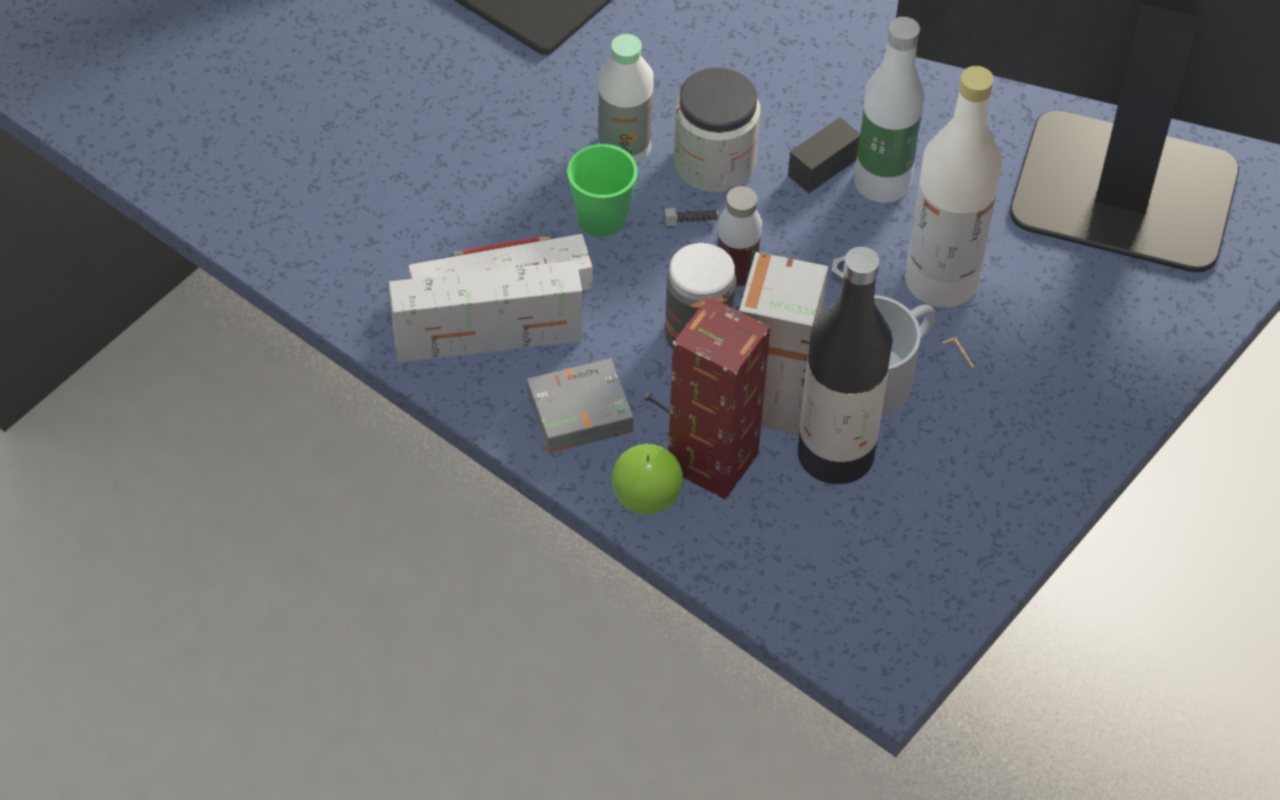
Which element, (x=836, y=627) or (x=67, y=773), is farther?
(x=67, y=773)

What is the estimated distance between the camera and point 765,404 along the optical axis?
8.548ft

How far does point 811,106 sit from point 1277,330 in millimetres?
1050

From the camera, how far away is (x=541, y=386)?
8.623 ft

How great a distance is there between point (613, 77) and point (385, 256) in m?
0.297

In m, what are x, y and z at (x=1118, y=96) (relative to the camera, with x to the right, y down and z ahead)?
(0.483, -0.306, 2.707)

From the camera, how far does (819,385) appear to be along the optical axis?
8.161 feet

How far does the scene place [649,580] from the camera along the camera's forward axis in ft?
8.390

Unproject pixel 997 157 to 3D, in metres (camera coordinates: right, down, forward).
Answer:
(0.345, -0.234, 2.585)

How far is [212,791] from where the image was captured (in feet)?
10.551

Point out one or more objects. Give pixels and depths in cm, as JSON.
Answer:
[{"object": "jar", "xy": [716, 129], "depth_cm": 273.1}, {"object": "bottle", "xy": [891, 118], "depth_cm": 270.2}]

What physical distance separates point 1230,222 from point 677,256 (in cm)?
61.0

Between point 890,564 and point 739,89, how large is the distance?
0.535 metres

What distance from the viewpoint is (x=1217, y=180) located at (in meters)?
2.821

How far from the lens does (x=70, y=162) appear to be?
111.12 inches

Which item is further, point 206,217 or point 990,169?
point 206,217

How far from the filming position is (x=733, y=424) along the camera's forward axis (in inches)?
97.97

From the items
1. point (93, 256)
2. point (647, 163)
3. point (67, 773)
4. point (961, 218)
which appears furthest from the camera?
point (93, 256)
